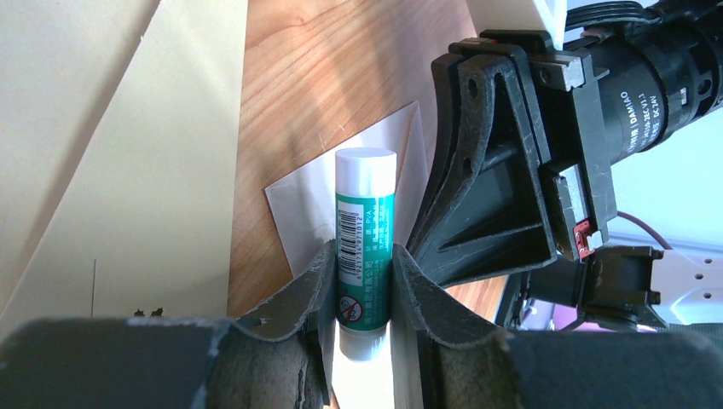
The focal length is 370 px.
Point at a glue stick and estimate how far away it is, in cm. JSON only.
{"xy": [365, 164], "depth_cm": 10.8}
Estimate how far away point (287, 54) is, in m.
0.123
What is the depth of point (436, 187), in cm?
17.9
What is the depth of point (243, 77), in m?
0.110
